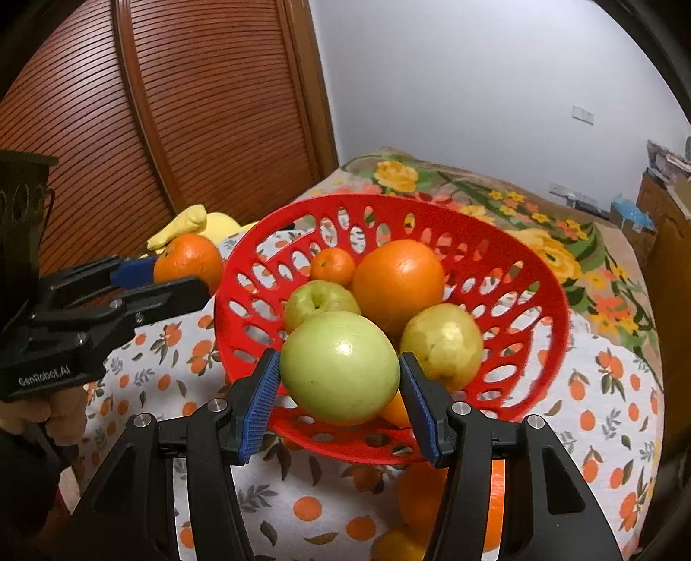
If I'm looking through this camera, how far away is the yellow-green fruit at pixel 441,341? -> I'd estimate 5.8 inches.
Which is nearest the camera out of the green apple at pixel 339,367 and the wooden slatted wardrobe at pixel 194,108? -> the green apple
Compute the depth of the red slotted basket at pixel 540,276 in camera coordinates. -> Looks like 5.7 inches.
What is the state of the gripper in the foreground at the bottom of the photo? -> Closed around a fruit
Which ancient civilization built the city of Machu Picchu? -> The Inca civilization
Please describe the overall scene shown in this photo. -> A gripper with black arms and blue pads holds a round, pale green fruit in an indoor room. Behind it, more fruit rests in a vivid container on a table covered with patterned fabric. A second gripper is held by a hand at the left, and a slatted brown wooden surface and a pale wall appear in the background.
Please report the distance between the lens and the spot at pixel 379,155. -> Somewhere near 45.9 inches.
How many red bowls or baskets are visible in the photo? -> There is one red basket visible.
